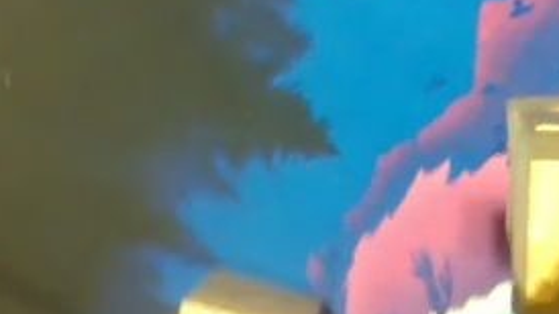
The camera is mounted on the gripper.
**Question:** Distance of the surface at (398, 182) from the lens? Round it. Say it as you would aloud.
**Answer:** forty-seven centimetres

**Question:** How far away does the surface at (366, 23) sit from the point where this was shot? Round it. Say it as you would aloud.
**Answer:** forty-six centimetres

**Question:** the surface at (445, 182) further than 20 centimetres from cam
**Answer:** yep

